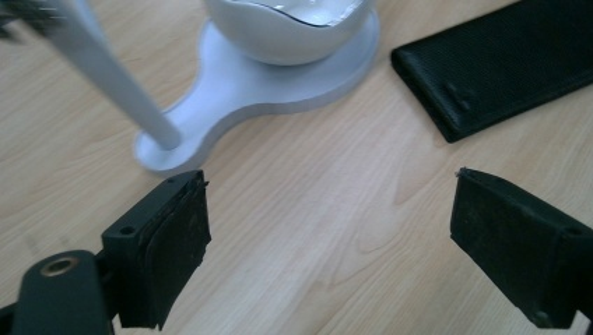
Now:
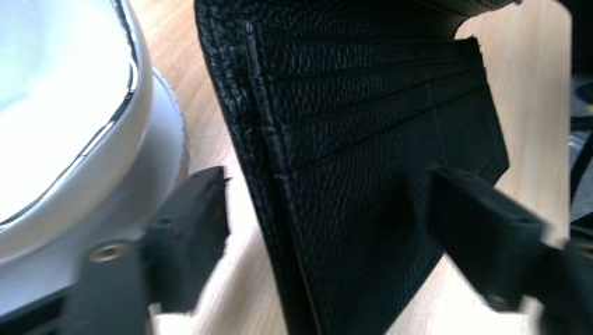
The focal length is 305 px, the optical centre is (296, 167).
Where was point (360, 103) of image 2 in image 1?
out of view
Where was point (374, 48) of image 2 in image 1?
out of view
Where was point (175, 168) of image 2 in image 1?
[371, 45]
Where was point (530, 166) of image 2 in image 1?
out of view
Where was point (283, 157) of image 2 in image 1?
moved
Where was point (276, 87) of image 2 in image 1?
out of view
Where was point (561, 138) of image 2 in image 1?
out of view
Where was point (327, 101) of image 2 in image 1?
out of view
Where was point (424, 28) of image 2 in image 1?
out of view
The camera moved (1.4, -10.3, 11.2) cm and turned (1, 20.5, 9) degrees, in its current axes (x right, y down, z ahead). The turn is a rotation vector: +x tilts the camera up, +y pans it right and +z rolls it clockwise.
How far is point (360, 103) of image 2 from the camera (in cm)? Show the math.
Same point in image 1: out of view, so can't triangulate
Depth ≈ 9.6 cm
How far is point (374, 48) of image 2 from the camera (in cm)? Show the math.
Same point in image 1: out of view, so can't triangulate
Depth ≈ 10.9 cm
